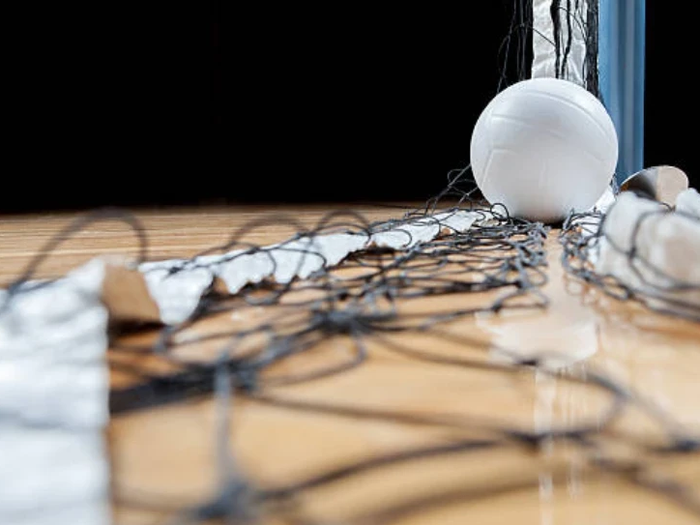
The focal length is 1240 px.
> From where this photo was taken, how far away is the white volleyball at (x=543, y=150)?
175.1 centimeters
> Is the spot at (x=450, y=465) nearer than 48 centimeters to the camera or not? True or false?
false
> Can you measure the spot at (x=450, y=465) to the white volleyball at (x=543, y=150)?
96.7 centimeters
